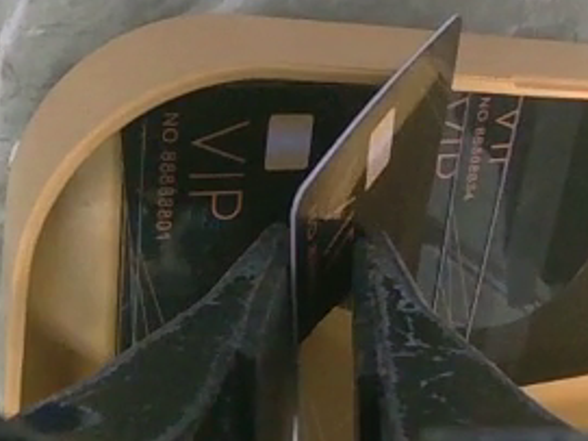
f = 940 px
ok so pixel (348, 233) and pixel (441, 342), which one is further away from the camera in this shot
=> pixel (348, 233)
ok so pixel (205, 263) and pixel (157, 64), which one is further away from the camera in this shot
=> pixel (205, 263)
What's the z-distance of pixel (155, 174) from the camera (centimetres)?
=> ~16.6 cm
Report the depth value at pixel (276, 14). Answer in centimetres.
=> ~19.0 cm
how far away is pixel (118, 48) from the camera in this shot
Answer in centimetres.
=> ~17.1 cm
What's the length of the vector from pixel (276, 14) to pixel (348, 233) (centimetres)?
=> ~6.8 cm
